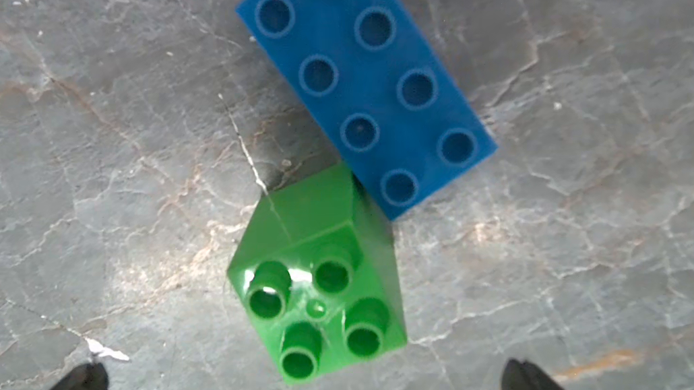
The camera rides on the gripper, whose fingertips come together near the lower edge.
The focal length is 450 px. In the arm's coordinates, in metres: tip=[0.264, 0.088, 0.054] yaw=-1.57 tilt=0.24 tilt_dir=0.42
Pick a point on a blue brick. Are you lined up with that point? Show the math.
Blue brick: at (364, 62)
Going straight down, the gripper lands at: (315, 355)
Error right in the picture: about 0.009 m
Error up in the picture: about 0.061 m
Picture right, in the arm's axes = (cos(yaw), sin(yaw)) = (cos(-1.57), sin(-1.57)) = (0.001, -1.000)
Picture up, in the arm's axes = (-sin(yaw), cos(yaw)) = (1.000, 0.001)
Move = error right * picture right + error up * picture up = 0.009 * (0.001, -1.000) + 0.061 * (1.000, 0.001) = (0.061, -0.009) m
Goal = tip + move = (0.264, 0.088) + (0.061, -0.009) = (0.325, 0.079) m
Length of the move = sqrt(0.061^2 + (-0.009)^2) = 0.062 m
Lined up (within 0.02 m)? 0.062 >= 0.02, so no
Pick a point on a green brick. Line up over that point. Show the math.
Green brick: at (321, 279)
Going straight down, the gripper lands at: (315, 355)
Error right in the picture: about 0.001 m
Error up in the picture: about 0.019 m
Picture right, in the arm's axes = (cos(yaw), sin(yaw)) = (cos(-1.57), sin(-1.57)) = (0.001, -1.000)
Picture up, in the arm's axes = (-sin(yaw), cos(yaw)) = (1.000, 0.001)
Move = error right * picture right + error up * picture up = 0.001 * (0.001, -1.000) + 0.019 * (1.000, 0.001) = (0.019, -0.001) m
Goal = tip + move = (0.264, 0.088) + (0.019, -0.001) = (0.283, 0.087) m
Length of the move = sqrt(0.019^2 + (-0.001)^2) = 0.019 m
Already lined up (within 0.02 m)? 0.019 < 0.02, so yes
